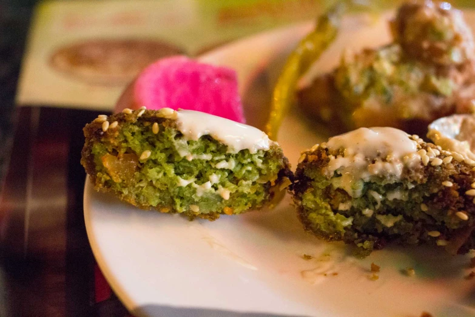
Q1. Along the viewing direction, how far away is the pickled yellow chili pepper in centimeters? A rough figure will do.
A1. 20cm.

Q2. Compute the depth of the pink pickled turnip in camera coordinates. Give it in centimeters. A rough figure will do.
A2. 18cm.

